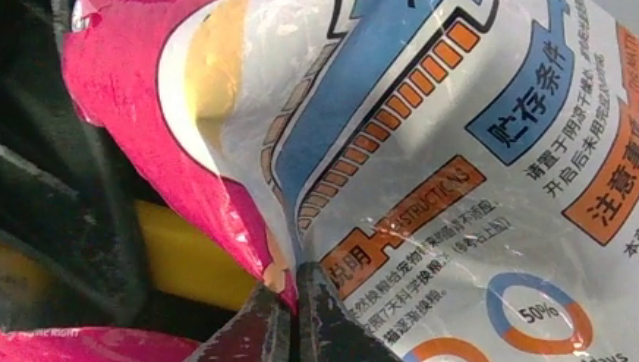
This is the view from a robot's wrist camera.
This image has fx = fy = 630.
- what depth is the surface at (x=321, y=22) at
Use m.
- Around 0.114 m.
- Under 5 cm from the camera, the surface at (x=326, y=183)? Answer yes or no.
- No.
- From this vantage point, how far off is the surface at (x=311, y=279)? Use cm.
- Around 12.6 cm.
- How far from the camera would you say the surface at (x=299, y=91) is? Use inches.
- Around 4.6 in.
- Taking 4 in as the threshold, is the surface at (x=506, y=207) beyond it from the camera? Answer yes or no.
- Yes.
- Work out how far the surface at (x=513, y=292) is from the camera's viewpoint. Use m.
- Around 0.142 m.
